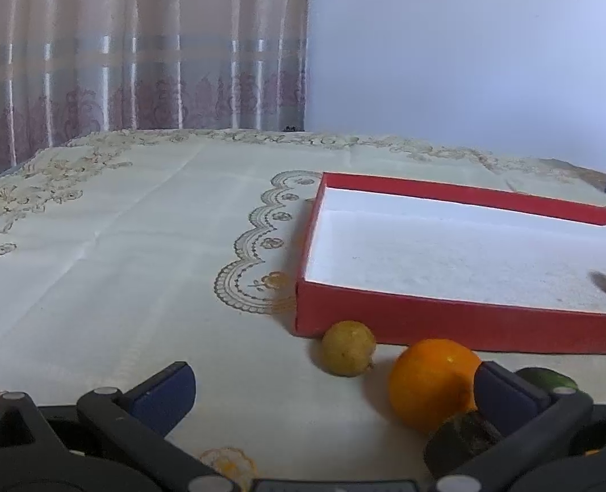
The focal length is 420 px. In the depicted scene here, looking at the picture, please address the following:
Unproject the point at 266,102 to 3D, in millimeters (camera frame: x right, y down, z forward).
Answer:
(-122, -454, 1294)

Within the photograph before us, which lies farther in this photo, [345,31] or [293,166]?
[345,31]

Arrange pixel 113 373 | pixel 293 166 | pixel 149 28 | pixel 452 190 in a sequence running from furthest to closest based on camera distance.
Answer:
pixel 149 28, pixel 293 166, pixel 452 190, pixel 113 373

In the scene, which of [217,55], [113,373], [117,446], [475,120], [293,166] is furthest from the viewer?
[475,120]

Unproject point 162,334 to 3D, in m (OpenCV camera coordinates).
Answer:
(-0.077, 0.047, 0.219)

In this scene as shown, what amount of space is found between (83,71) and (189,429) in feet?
2.717

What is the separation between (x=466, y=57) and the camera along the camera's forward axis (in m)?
1.065

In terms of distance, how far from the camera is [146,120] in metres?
0.947

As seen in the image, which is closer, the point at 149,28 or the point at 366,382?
the point at 366,382

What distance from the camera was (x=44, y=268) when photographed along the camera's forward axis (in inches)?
10.74

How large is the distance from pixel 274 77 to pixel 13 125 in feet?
2.824

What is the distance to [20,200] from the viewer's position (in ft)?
1.275

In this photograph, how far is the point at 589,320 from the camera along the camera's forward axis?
19.2 cm

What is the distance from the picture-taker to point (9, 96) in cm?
58.0

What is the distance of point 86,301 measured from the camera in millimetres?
240

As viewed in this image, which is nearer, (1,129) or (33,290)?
(33,290)

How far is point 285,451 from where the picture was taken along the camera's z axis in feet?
0.508

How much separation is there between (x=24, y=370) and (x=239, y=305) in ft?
0.432

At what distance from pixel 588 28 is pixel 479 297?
107.5 centimetres

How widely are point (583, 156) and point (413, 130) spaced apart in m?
0.525

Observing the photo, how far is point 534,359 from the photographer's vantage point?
20.6 centimetres

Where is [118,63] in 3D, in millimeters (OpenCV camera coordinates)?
(-407, -397, 801)

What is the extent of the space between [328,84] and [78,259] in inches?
46.03
